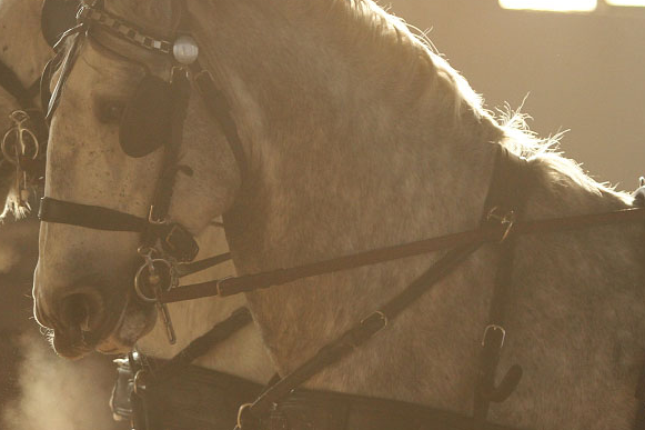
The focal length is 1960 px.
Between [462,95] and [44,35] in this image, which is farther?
[44,35]

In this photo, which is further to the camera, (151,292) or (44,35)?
(44,35)

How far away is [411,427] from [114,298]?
1.69 feet

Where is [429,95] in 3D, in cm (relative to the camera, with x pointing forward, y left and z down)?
(340, -18, -21)

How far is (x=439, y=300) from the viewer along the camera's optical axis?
3.23m

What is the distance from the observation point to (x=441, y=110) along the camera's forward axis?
134 inches

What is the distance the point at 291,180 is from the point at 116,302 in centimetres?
37

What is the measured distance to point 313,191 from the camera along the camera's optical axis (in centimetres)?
328

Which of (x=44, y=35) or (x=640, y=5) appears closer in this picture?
(x=44, y=35)

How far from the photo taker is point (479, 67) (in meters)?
12.0

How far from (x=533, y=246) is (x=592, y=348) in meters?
0.21

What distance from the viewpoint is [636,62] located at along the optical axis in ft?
41.5

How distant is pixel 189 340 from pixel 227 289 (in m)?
1.42

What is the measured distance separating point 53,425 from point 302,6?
22.6 ft

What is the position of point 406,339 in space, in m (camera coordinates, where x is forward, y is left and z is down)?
(3.21, -0.14, 0.20)

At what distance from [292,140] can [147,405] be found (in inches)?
54.8

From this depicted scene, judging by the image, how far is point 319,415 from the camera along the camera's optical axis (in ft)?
10.5

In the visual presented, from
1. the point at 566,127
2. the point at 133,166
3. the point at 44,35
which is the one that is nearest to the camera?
the point at 133,166

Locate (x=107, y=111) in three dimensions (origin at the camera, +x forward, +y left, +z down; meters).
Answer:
(3.07, 0.34, -0.16)

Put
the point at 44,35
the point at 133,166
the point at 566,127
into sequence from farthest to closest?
the point at 566,127
the point at 44,35
the point at 133,166

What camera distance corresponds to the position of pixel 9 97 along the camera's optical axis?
4708mm

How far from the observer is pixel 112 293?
310 cm

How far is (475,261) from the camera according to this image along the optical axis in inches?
129
